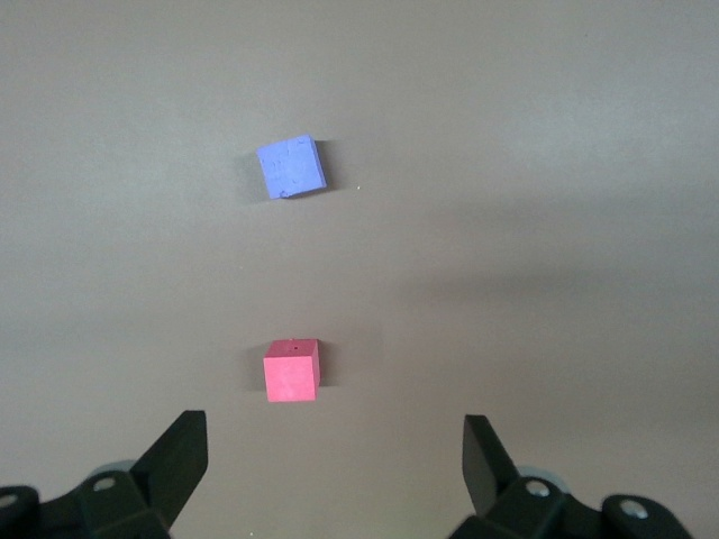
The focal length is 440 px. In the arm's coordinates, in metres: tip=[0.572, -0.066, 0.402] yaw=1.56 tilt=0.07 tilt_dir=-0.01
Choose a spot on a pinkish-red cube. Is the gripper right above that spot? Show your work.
Pinkish-red cube: at (293, 358)
Where the gripper would land: (355, 272)
Gap right in the image ≈ -0.076 m
Gap up in the image ≈ -0.097 m
Image right, in the arm's axes = (cos(yaw), sin(yaw)) = (cos(1.56), sin(1.56)) = (0.011, 1.000)
Image up, in the arm's axes = (-sin(yaw), cos(yaw)) = (-1.000, 0.011)
Move = gap right * image right + gap up * image up = -0.076 * (0.011, 1.000) + (-0.097) * (-1.000, 0.011) = (0.096, -0.077) m
Goal = tip + move = (0.572, -0.066) + (0.096, -0.077) = (0.668, -0.143) m
Length of the move = sqrt(0.096^2 + (-0.077)^2) = 0.123 m
Lined up (within 0.02 m)? 0.123 >= 0.02, so no
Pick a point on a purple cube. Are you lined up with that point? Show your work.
Purple cube: at (290, 162)
Where the gripper would land: (355, 272)
Gap right in the image ≈ -0.068 m
Gap up in the image ≈ 0.135 m
Image right, in the arm's axes = (cos(yaw), sin(yaw)) = (cos(1.56), sin(1.56)) = (0.011, 1.000)
Image up, in the arm's axes = (-sin(yaw), cos(yaw)) = (-1.000, 0.011)
Move = gap right * image right + gap up * image up = -0.068 * (0.011, 1.000) + 0.135 * (-1.000, 0.011) = (-0.136, -0.067) m
Goal = tip + move = (0.572, -0.066) + (-0.136, -0.067) = (0.436, -0.133) m
Length of the move = sqrt((-0.136)^2 + (-0.067)^2) = 0.152 m
Lined up (within 0.02 m)? 0.152 >= 0.02, so no
